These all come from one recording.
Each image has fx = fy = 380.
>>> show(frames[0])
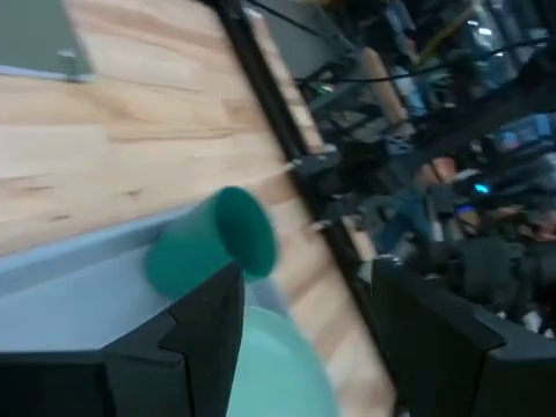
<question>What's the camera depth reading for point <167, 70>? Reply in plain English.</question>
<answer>Depth: 18.8 inches.</answer>
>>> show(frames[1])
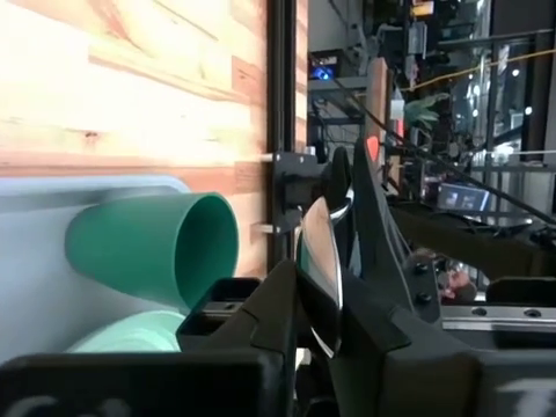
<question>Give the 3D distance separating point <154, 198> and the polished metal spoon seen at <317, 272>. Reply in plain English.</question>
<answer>It comes to 7.6 inches.</answer>
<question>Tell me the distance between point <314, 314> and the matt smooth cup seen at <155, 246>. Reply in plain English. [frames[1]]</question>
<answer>Roughly 6.4 inches.</answer>
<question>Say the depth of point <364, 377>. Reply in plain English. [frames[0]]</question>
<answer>Approximately 22.2 inches.</answer>
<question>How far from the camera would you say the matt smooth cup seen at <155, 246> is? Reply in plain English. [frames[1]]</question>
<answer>Its depth is about 8.9 inches.</answer>
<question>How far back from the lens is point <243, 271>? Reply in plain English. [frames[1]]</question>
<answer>Somewhere near 20.7 inches.</answer>
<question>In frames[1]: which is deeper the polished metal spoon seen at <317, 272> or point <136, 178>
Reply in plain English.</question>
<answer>It's point <136, 178>.</answer>
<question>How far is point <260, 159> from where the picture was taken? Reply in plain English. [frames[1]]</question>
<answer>Somewhere near 22.0 inches.</answer>
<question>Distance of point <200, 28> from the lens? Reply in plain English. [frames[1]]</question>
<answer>Around 16.0 inches.</answer>
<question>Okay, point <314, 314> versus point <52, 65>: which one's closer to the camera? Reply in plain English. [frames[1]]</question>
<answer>Point <314, 314> is closer.</answer>
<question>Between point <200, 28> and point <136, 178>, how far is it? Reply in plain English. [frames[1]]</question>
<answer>Approximately 8.1 inches.</answer>
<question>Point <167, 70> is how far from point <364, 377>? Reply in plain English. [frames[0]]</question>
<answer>It's about 20.4 inches.</answer>
